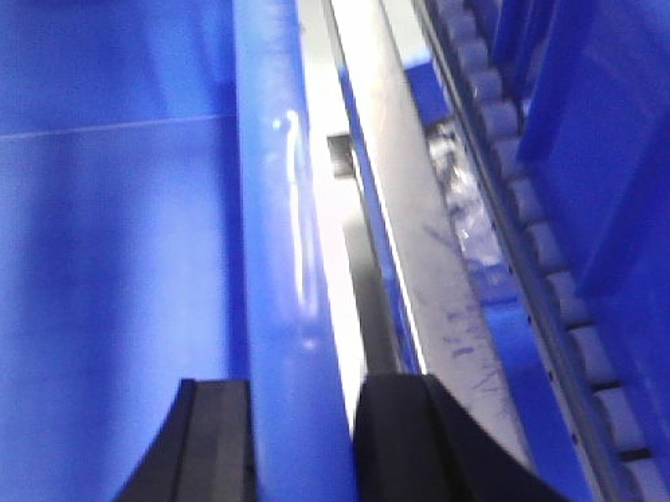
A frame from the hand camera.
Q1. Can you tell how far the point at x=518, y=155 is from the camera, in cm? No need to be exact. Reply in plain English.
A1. In this image, the depth of the point at x=518, y=155 is roughly 42 cm.

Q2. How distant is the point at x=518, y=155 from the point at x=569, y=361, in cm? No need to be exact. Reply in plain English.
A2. Straight-line distance, the point at x=569, y=361 to the point at x=518, y=155: 13 cm.

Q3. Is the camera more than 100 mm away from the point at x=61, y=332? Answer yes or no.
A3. yes

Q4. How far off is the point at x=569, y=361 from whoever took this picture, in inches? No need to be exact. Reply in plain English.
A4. From where the picture was taken, the point at x=569, y=361 is about 14 in away.

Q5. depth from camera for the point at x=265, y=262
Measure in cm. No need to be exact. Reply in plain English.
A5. The depth of the point at x=265, y=262 is 12 cm.

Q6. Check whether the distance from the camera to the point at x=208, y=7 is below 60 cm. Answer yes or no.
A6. yes

